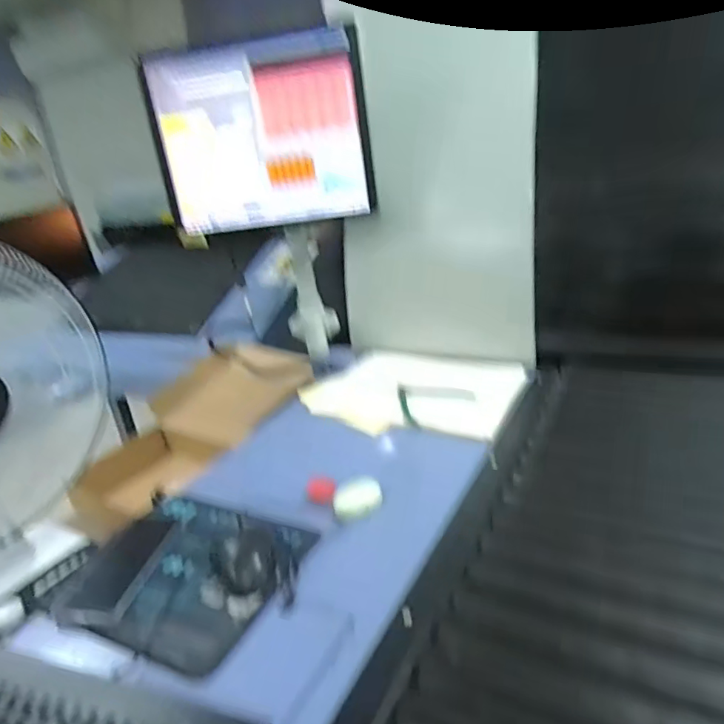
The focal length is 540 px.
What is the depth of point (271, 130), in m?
0.91
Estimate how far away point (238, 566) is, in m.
0.58
